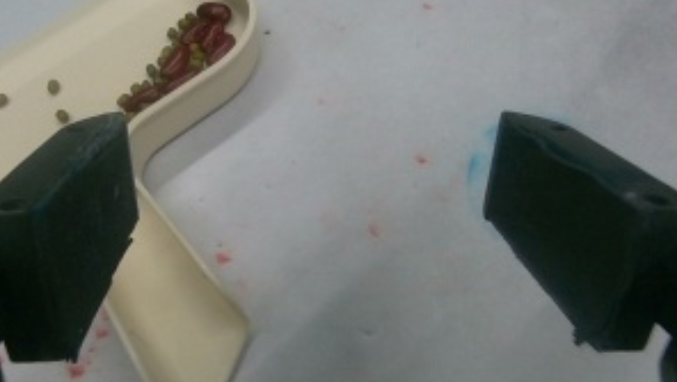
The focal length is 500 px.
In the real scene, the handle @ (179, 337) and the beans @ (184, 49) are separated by 4.4 inches, point to point.
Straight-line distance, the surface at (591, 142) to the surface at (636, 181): 0.6 inches.
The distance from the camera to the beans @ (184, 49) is 7.5 inches.
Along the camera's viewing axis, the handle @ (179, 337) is 5.4 inches out.
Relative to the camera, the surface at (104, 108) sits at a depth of 7.2 inches.
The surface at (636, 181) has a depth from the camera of 3.1 inches.
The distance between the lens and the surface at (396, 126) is 6.7 inches.
